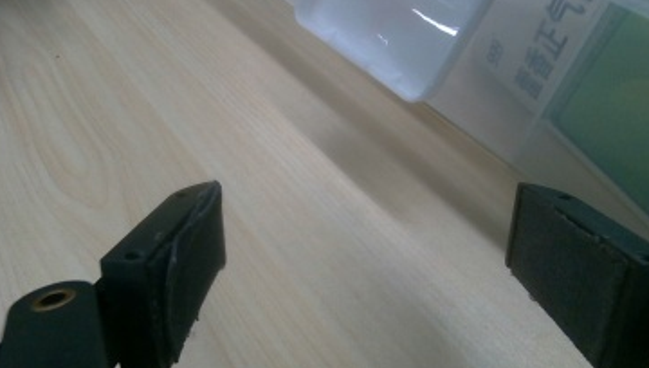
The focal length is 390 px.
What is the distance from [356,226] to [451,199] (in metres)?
0.043

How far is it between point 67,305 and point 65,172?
6.48 inches

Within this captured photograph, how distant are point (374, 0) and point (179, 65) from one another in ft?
0.435

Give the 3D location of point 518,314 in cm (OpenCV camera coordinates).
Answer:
(7.2, 4.9, 14.6)

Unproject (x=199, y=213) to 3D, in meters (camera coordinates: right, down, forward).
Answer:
(-0.026, 0.006, 0.082)

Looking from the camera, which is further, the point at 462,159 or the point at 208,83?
the point at 208,83

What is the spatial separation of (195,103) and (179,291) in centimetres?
15.6

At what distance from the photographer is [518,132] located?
179 mm

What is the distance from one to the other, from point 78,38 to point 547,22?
0.259 meters

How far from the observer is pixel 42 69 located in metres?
0.233

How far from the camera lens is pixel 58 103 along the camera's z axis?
21.9 centimetres

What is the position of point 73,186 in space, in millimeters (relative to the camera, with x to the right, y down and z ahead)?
(-123, 1, 192)

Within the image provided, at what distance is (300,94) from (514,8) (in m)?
0.105

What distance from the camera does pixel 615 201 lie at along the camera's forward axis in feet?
0.516

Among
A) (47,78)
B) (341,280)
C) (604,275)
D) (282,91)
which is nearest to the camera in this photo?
(604,275)

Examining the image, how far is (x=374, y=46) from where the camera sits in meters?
0.137

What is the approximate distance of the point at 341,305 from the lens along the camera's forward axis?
154 mm

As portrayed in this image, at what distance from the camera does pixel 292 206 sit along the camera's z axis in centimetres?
17.5

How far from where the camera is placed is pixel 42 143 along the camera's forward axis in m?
0.207

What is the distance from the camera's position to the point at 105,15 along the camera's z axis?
0.251 m

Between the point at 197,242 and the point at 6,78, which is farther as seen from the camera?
the point at 6,78

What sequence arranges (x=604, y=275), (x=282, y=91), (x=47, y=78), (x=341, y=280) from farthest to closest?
(x=47, y=78) → (x=282, y=91) → (x=341, y=280) → (x=604, y=275)

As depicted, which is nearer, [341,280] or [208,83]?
[341,280]
